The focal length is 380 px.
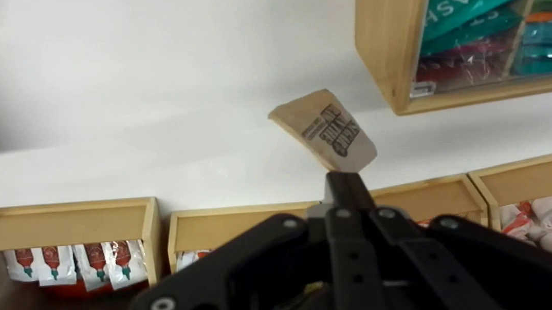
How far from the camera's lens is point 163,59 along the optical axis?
0.308 m

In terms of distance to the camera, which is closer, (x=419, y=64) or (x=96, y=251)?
(x=419, y=64)

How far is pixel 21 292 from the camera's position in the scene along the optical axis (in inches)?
16.17

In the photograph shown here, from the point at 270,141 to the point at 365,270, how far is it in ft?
0.927

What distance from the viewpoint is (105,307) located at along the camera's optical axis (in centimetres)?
42.6

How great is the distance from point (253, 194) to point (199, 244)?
7.7 centimetres

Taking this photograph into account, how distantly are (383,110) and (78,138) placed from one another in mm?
284

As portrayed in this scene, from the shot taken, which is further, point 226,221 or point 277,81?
point 226,221

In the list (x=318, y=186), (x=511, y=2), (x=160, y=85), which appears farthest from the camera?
(x=318, y=186)

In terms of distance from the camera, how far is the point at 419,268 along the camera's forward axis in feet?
0.302

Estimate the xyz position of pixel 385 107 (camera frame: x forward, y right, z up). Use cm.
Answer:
(35.2, 10.1, 4.4)

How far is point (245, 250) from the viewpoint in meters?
0.105

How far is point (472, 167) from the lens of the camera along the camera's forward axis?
1.351 feet

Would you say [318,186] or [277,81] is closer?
[277,81]

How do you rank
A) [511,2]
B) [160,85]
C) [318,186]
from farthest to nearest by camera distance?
[318,186], [160,85], [511,2]

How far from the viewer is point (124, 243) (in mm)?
383

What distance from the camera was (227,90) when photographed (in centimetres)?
33.1

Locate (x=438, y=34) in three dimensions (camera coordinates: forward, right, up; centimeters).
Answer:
(21.4, 9.1, 6.8)

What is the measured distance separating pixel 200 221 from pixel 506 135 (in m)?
0.331

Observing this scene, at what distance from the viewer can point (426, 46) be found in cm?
21.8

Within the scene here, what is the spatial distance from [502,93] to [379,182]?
0.621ft

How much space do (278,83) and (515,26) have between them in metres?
0.176

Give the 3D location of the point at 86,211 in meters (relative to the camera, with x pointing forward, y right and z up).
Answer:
(0.392, -0.199, -0.059)
